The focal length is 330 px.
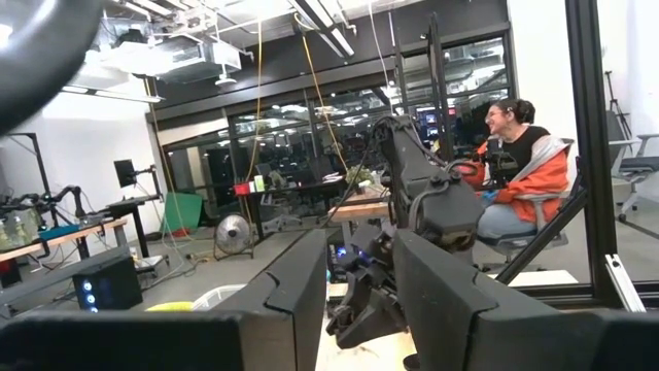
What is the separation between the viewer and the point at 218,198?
532.5 centimetres

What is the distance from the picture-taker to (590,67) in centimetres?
57.5

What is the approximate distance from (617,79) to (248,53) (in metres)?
4.643

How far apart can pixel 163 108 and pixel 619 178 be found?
6.166 metres

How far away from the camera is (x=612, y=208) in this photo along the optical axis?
0.601 m

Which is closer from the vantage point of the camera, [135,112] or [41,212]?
[41,212]

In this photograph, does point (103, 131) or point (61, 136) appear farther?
point (103, 131)

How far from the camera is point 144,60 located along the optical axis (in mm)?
4472

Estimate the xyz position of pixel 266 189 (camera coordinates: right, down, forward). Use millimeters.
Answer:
(-878, 6, 4482)

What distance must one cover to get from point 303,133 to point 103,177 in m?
2.760

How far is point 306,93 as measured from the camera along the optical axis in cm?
489.4

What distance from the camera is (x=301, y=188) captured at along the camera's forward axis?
4.268m

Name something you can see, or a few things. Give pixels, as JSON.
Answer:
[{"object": "person", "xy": [520, 169]}]

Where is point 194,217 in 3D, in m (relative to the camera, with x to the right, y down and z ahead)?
(-2.198, 0.469, 5.318)

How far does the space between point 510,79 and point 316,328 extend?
488.0 cm

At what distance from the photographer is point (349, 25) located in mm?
4622

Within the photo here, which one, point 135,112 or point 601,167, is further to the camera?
point 135,112

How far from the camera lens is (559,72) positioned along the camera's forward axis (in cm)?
363.8
